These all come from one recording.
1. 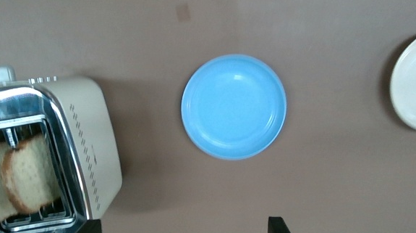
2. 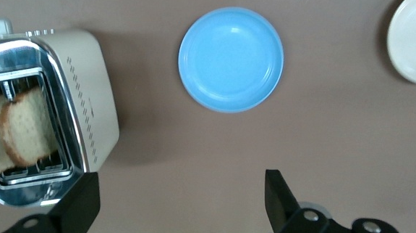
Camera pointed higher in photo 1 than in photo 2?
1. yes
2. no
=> 1
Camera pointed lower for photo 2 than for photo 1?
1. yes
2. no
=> 1
